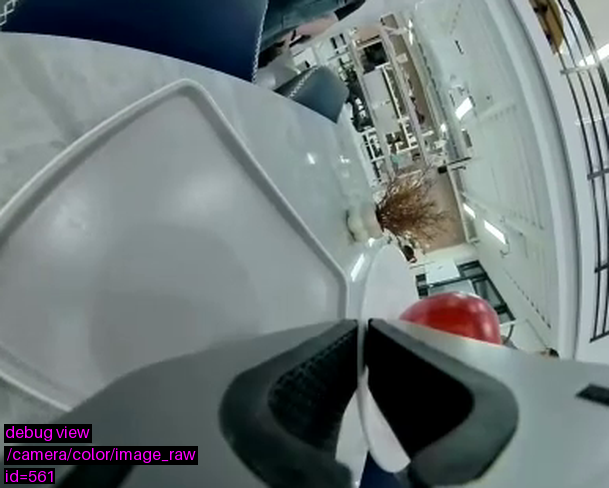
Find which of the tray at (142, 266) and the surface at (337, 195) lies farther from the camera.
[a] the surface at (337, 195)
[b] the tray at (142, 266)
[a]
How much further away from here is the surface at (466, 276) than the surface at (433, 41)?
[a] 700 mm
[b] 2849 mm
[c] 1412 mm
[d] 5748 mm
[b]
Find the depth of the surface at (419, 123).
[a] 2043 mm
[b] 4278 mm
[a]
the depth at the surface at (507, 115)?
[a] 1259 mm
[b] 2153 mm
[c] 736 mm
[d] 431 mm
[b]
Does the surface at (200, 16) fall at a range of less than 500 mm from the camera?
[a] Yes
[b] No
[a]
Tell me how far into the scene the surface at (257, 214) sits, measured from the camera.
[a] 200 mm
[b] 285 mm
[b]
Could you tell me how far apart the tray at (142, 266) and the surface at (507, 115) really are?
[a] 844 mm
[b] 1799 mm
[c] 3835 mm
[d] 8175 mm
[c]
